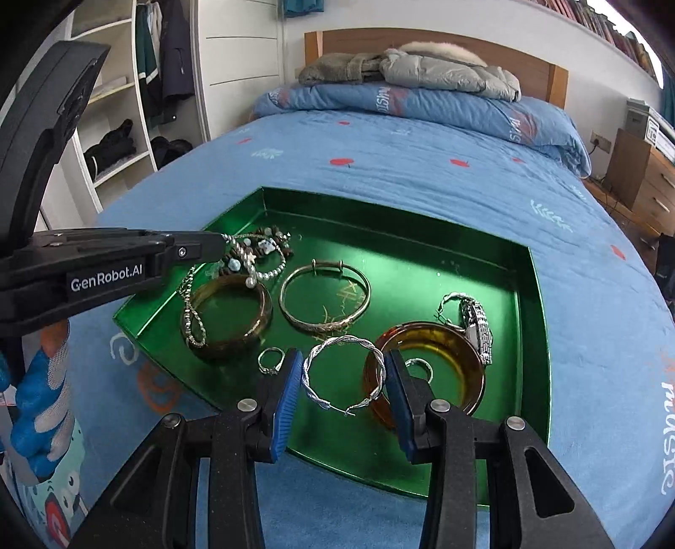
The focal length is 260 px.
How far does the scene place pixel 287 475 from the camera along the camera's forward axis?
0.112 meters

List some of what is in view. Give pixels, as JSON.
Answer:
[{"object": "brown bangle", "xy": [230, 314]}, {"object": "amber ring", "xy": [425, 367]}, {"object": "twisted bangle", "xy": [344, 373]}, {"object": "chain", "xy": [192, 312]}]

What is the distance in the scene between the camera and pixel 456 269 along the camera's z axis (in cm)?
22.3

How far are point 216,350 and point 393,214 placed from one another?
195 mm

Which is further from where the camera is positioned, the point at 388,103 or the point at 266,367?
the point at 388,103

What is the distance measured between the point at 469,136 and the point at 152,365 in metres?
0.986

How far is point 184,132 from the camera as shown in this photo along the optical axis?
1.076 m

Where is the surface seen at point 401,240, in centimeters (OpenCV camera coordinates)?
(5.7, -4.8, 25.1)

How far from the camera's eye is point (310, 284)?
0.211 meters

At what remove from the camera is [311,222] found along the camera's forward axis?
275 mm

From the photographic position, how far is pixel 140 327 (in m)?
0.169

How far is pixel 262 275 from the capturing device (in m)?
0.211

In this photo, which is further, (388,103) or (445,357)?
(388,103)

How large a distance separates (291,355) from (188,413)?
9.6 centimetres

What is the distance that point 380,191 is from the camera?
13.27 inches

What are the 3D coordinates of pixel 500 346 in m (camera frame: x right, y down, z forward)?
(0.117, 0.044, 0.167)

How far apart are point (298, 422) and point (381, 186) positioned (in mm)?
324

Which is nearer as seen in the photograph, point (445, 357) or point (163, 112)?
point (445, 357)
